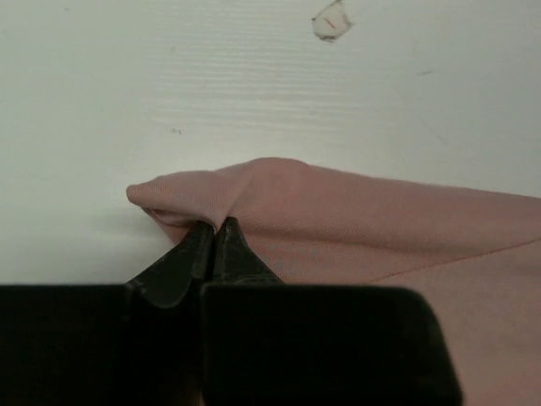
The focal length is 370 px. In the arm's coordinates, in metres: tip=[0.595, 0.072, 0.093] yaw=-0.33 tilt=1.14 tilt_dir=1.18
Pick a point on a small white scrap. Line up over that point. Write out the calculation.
Small white scrap: at (332, 24)
Where the gripper would land: (208, 239)
Error right in the image ≈ 0.076 m
Error up in the image ≈ 0.139 m
Image right, in the arm's axes = (cos(yaw), sin(yaw)) = (cos(-0.33), sin(-0.33)) = (0.946, -0.324)
Image up, in the arm's axes = (-sin(yaw), cos(yaw)) = (0.324, 0.946)
Move = error right × image right + error up × image up = 0.076 × (0.946, -0.324) + 0.139 × (0.324, 0.946) = (0.117, 0.107) m
New position = tip + move = (0.595, 0.072) + (0.117, 0.107) = (0.712, 0.179) m
Length of the move = √(0.117² + 0.107²) = 0.159 m
Lined up already (within 0.02 m)? 0.159 ≥ 0.02, so no
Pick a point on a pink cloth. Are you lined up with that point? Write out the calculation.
Pink cloth: at (462, 246)
Where the gripper would land: (208, 239)
Error right in the image ≈ 0.140 m
Error up in the image ≈ -0.004 m
Image right, in the arm's axes = (cos(yaw), sin(yaw)) = (cos(-0.33), sin(-0.33)) = (0.946, -0.324)
Image up, in the arm's axes = (-sin(yaw), cos(yaw)) = (0.324, 0.946)
Move = error right × image right + error up × image up = 0.140 × (0.946, -0.324) + (-0.004) × (0.324, 0.946) = (0.131, -0.049) m
New position = tip + move = (0.595, 0.072) + (0.131, -0.049) = (0.726, 0.023) m
Length of the move = √(0.131² + (-0.049)²) = 0.140 m
Lined up (within 0.02 m)? 0.140 ≥ 0.02, so no
